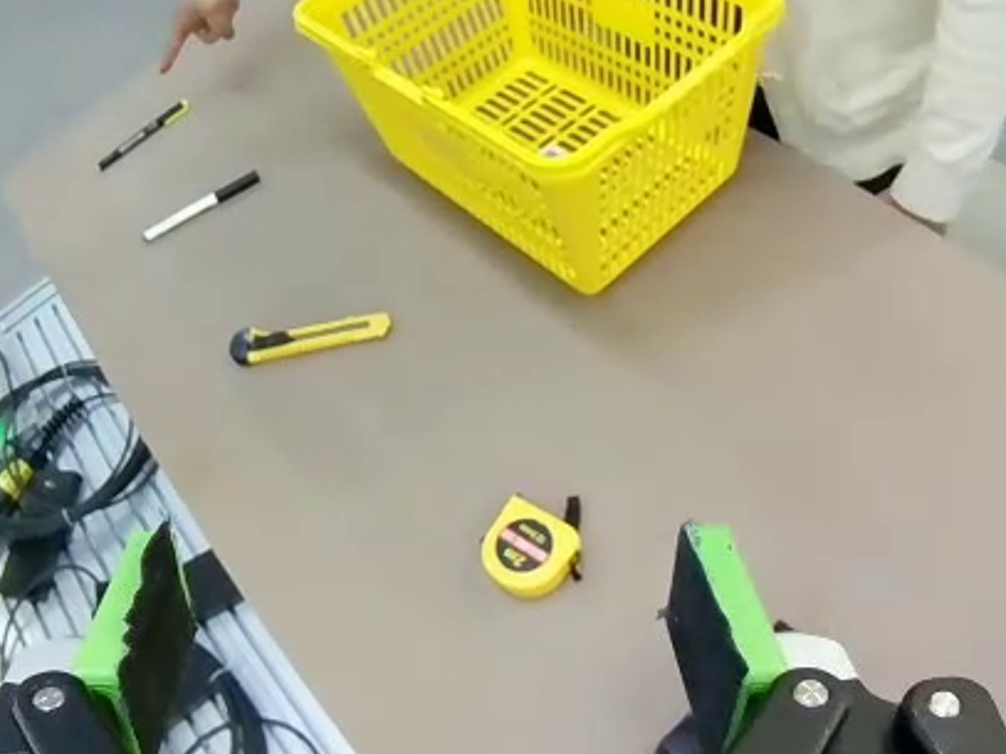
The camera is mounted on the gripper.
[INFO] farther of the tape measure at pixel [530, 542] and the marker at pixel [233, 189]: the marker
